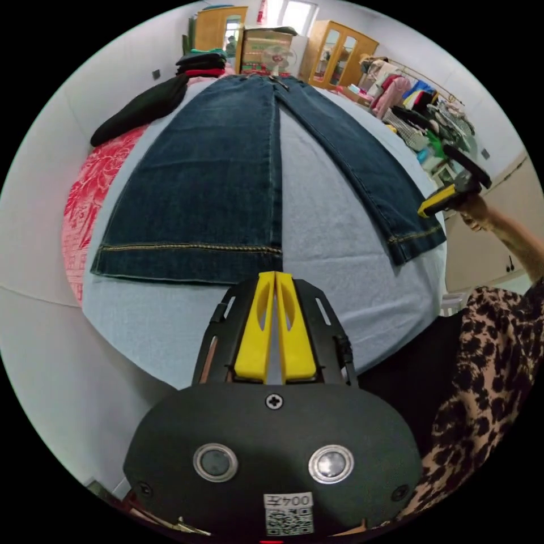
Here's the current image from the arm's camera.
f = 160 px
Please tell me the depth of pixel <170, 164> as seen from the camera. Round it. 26 centimeters
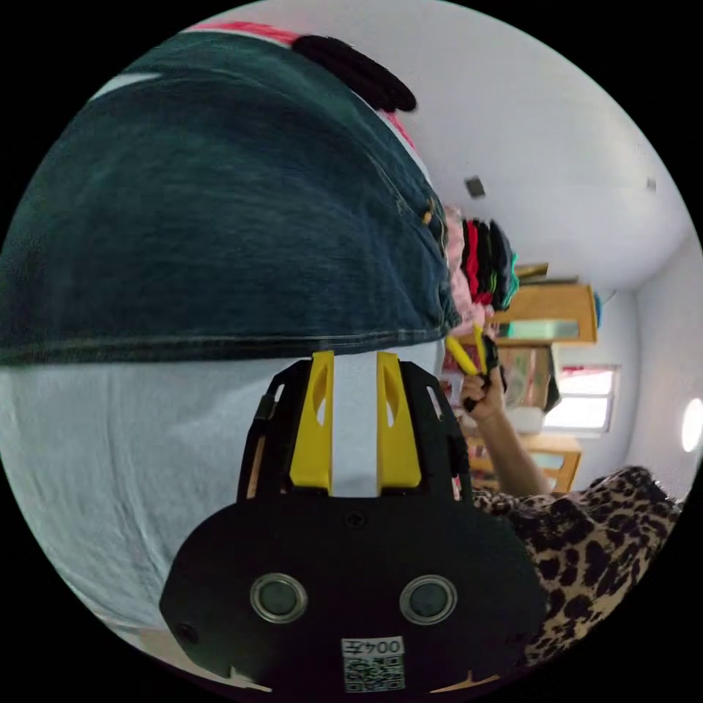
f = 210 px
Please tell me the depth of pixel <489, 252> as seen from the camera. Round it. 89 centimeters
